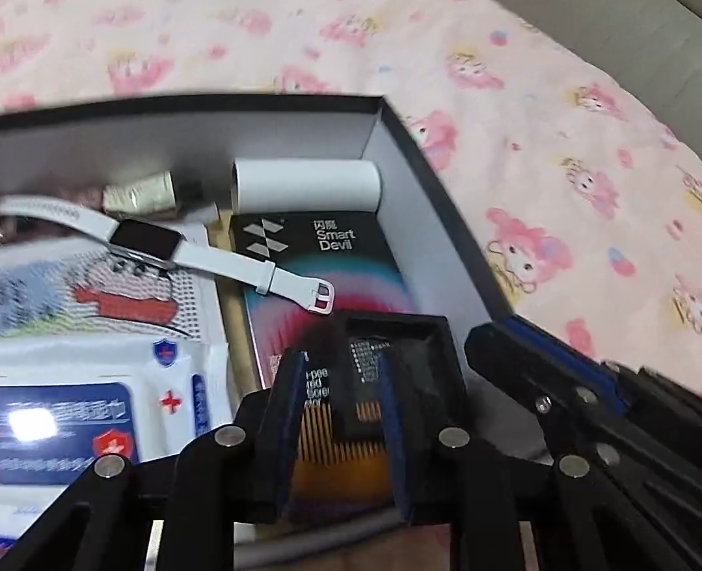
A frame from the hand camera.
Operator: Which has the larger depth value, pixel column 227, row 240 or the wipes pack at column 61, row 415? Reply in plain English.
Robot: The more distant is pixel column 227, row 240.
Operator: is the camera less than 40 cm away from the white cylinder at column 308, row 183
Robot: yes
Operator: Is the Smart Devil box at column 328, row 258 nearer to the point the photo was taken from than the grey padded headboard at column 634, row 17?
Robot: yes
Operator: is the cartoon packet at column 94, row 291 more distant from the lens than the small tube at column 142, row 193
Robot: no
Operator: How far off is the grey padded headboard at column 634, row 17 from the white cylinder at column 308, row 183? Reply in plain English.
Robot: About 70.3 cm.
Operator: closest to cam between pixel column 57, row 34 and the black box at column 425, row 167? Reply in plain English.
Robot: The black box at column 425, row 167 is nearer.
